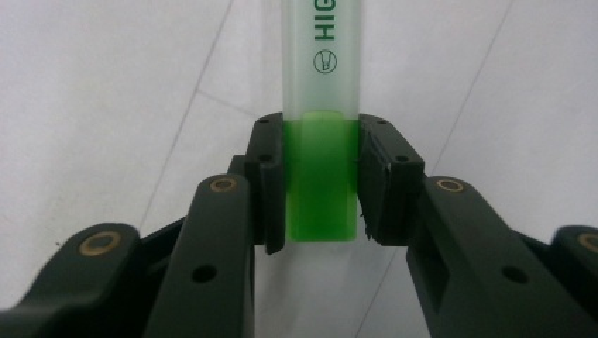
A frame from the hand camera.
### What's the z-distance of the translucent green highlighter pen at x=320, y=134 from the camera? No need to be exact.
The camera is 4 inches from the translucent green highlighter pen at x=320, y=134.

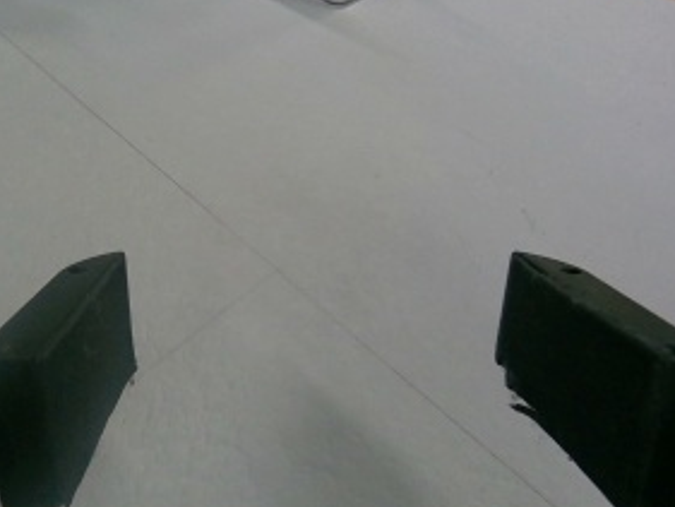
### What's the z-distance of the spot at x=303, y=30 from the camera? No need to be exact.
The camera is 11 inches from the spot at x=303, y=30.

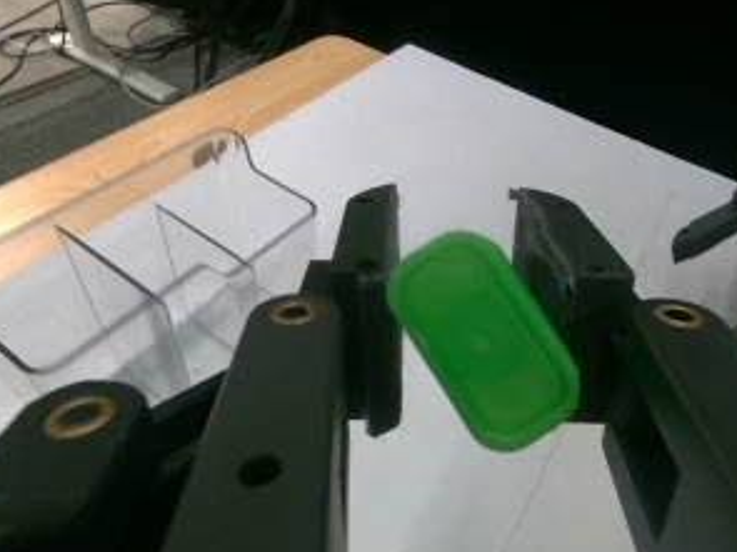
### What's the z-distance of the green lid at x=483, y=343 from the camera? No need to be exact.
The camera is 3 inches from the green lid at x=483, y=343.

